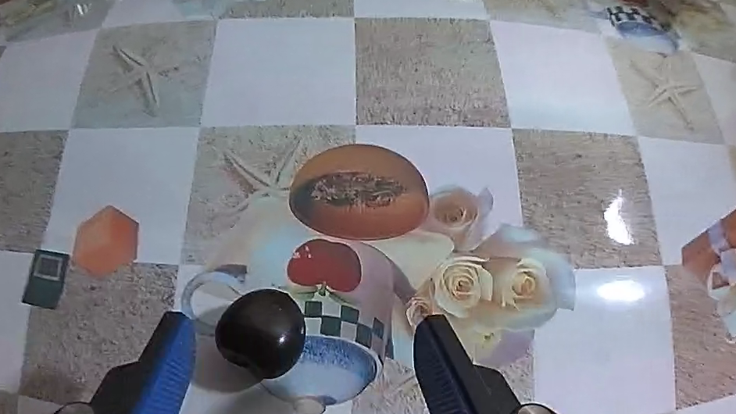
Edge to edge, the dark cherry @ 259,333 spans 0.03 m.
The dark cherry @ 259,333 sits 0.15 m from the camera.
